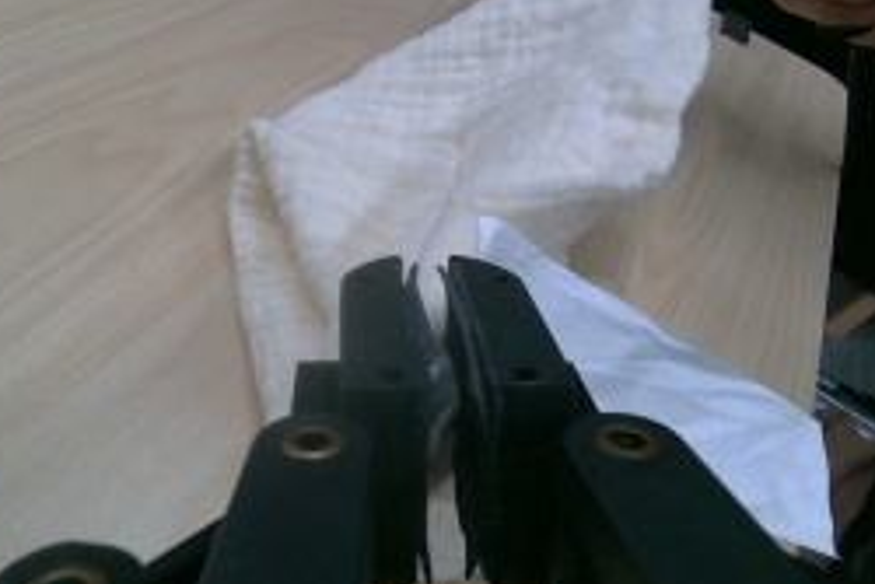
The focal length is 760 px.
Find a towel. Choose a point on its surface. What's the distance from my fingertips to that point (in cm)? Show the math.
Where the fingertips would meet: at (418, 323), depth ≈ 11.4 cm
Towel: at (372, 187), depth ≈ 21.5 cm
Ahead = object depth − fingertip depth = 21.5 − 11.4 = 10.1 cm
Right of the fingertips ≈ -0.4 cm
Down from the fingertips ≈ -3.2 cm
Straight-line distance = √(ahead² + right² + down²) = √(10.1² + (-0.4)² + (-3.2)²) = 10.6 cm
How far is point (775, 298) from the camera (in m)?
0.313
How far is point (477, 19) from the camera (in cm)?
24.1
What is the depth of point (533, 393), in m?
0.074
